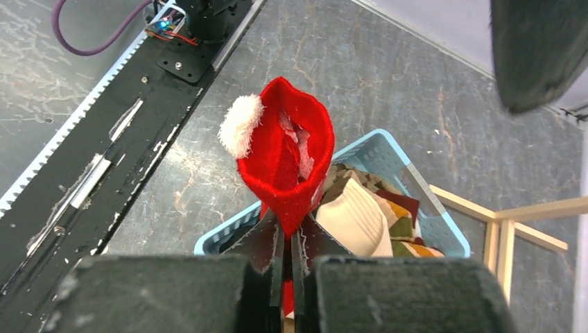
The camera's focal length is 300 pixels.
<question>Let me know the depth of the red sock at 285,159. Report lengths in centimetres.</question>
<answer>It's about 12.3 cm away.</answer>
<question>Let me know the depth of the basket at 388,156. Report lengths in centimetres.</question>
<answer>42.7 cm or so.</answer>
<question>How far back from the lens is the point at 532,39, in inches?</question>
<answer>3.6 in.</answer>
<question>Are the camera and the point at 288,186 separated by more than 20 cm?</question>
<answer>no</answer>
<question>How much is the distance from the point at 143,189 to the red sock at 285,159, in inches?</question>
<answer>Straight line: 13.5 in.</answer>
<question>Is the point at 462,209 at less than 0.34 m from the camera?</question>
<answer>no</answer>
